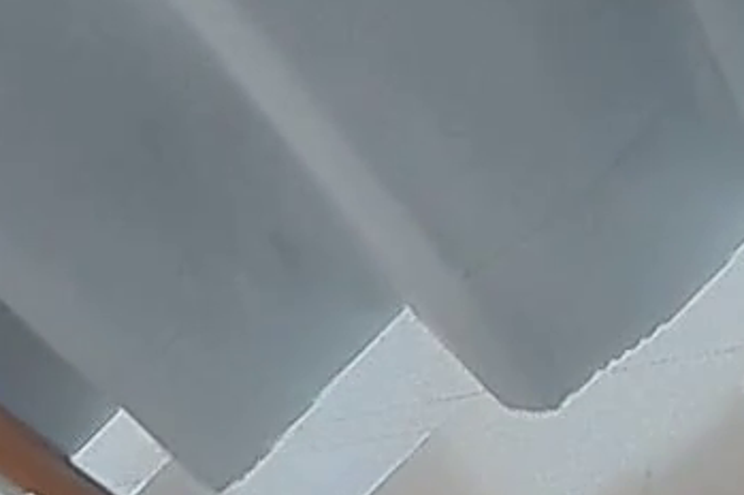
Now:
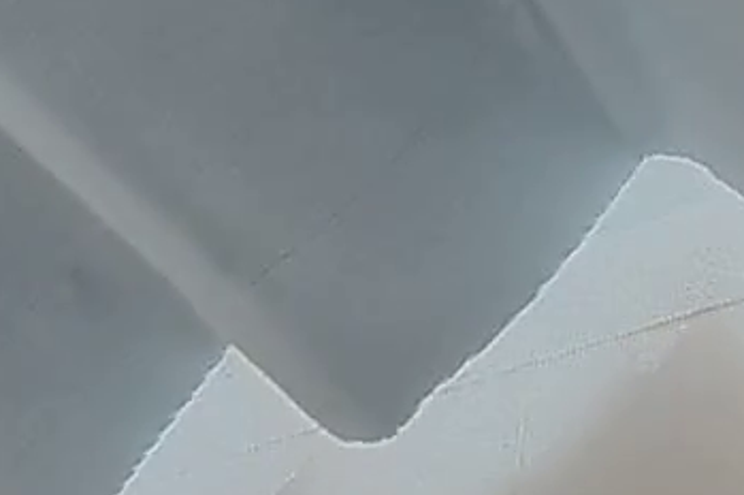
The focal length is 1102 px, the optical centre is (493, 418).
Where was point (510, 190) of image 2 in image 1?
[674, 214]
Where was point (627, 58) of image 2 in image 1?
out of view
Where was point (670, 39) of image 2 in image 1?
out of view
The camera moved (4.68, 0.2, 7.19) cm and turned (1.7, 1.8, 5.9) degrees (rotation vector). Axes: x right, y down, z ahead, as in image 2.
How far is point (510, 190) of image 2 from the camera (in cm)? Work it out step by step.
In image 1: (674, 214)
Lens distortion: small
With the camera's turn undone = (674, 214) rotated by (-1.7, -1.8, -5.9) degrees = (618, 233)
Disparity in x = 618 - 510 = 108 px
Pixels from centre = 618 - 493 = 125 px
Depth = (focal length × move right - pixels from centre × move ahead) / disparity = (1102 × 4.68 - 125 × 7.19) / 108 = (5157.36 - 898.75) / 108 = 4258.61 / 108 = 39.4 cm
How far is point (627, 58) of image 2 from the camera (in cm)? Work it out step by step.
In image 1: out of view, so can't triangulate
Depth ≈ 36.1 cm
